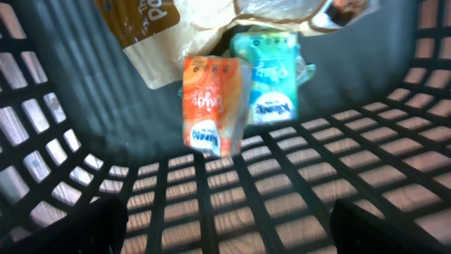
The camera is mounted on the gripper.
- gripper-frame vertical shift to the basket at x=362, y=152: 28 millimetres down.
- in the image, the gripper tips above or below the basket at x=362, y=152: Below.
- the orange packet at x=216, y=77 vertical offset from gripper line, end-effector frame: 32 millimetres up.
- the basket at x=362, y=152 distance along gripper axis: 88 millimetres.
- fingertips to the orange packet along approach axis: 94 millimetres.
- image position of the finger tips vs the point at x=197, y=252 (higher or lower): Higher.
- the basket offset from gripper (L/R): 112 millimetres to the right.
